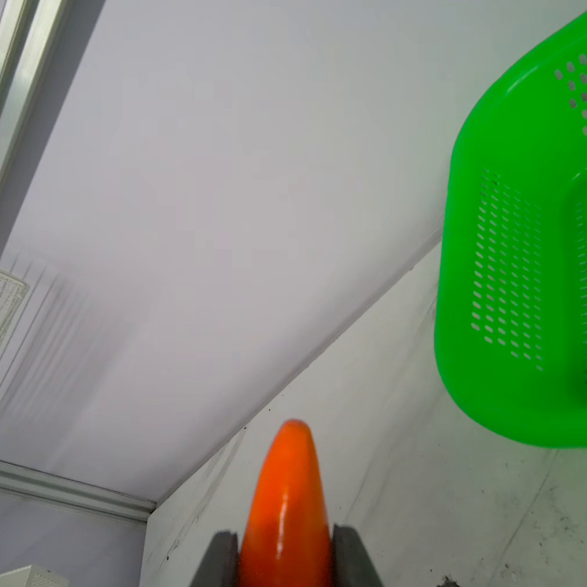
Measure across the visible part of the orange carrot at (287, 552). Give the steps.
Real size ≈ 1.7 cm
Edges: (240, 552), (330, 552)
Apparent size = 330 - 240 = 90 px
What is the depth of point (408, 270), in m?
0.46
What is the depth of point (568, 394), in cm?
25.7
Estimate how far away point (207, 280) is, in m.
0.45
